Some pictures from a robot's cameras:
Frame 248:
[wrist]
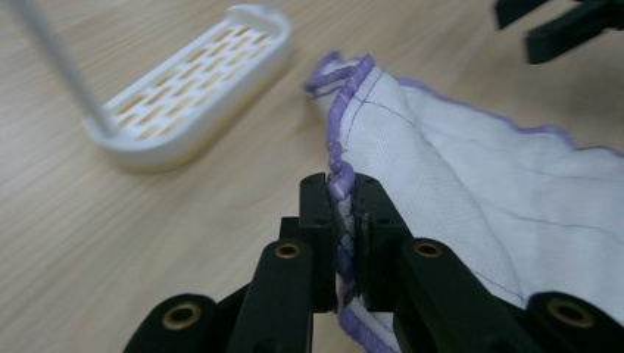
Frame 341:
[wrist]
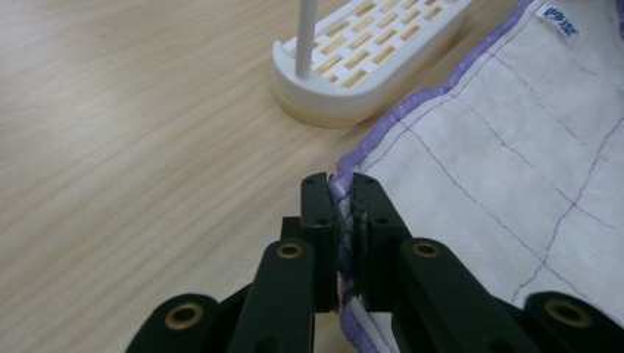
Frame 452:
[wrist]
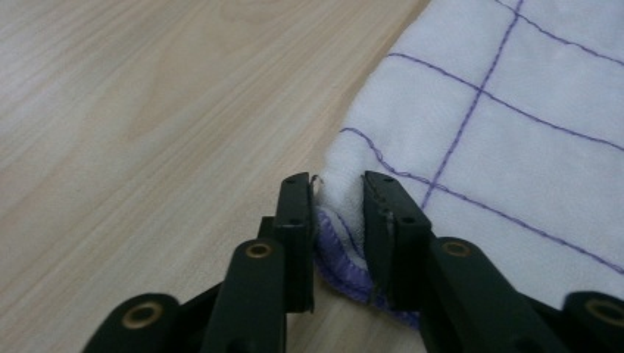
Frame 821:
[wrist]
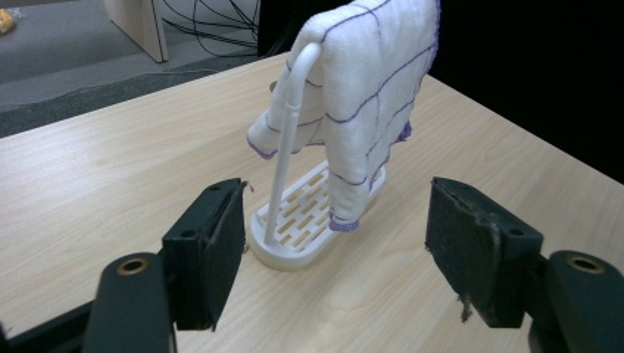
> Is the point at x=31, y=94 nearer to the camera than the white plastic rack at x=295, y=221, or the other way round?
the white plastic rack at x=295, y=221
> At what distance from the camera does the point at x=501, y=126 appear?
19.1 inches
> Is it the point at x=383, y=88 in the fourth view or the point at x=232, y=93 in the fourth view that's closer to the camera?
the point at x=383, y=88 in the fourth view
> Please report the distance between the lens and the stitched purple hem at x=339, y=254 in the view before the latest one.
3.6 inches
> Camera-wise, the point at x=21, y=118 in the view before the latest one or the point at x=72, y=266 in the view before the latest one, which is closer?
the point at x=72, y=266 in the view before the latest one
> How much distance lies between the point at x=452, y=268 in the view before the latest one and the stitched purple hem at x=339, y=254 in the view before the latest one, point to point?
1.3 inches
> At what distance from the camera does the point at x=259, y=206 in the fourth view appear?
12.3 inches
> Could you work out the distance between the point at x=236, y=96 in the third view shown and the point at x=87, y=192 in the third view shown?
2.6 inches
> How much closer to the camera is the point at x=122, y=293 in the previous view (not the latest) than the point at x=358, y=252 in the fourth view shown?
7.6 inches
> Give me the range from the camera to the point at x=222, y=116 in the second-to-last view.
5.2 inches
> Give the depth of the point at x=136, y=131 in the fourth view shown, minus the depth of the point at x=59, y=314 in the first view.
8.1 inches
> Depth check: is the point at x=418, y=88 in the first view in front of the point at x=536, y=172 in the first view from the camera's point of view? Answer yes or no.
no
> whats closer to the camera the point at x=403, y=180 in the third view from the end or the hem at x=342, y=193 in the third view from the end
the hem at x=342, y=193 in the third view from the end
